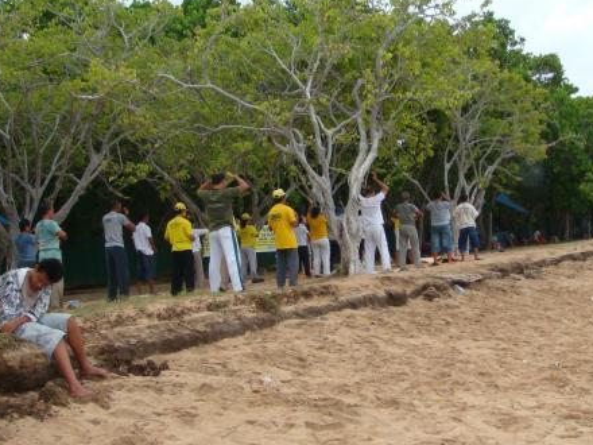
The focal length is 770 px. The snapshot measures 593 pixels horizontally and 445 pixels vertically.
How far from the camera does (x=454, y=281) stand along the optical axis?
12042 millimetres

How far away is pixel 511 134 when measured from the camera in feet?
84.6

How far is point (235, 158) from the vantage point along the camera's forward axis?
57.9 ft

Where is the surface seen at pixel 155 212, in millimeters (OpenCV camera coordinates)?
(-4975, -356, 27432)

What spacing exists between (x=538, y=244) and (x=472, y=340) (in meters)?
29.0

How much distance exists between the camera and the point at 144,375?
21.0 ft

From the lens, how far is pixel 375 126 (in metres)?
14.5

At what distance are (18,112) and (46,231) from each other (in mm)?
8912

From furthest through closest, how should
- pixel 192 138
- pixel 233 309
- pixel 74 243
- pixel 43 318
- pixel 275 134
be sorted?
pixel 74 243, pixel 192 138, pixel 275 134, pixel 233 309, pixel 43 318

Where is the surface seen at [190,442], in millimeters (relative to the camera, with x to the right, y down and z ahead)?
(-700, 1459, 5108)

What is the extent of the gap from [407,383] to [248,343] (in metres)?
1.72

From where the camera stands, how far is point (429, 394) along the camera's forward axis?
21.8 ft

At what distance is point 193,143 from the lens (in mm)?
18969

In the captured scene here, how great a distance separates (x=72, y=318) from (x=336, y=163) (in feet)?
55.4

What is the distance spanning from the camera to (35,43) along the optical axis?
17246 mm

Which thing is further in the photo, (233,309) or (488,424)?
(233,309)

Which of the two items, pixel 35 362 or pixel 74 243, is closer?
pixel 35 362

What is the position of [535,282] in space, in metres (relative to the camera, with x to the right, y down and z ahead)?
(4.30, 1.08, 13.68)

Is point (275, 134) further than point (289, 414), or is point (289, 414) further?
point (275, 134)

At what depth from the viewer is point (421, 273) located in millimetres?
12754

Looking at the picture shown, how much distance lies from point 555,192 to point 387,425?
33.7 m

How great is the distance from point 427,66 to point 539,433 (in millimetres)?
12709

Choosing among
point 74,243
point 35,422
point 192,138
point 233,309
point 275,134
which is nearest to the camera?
point 35,422
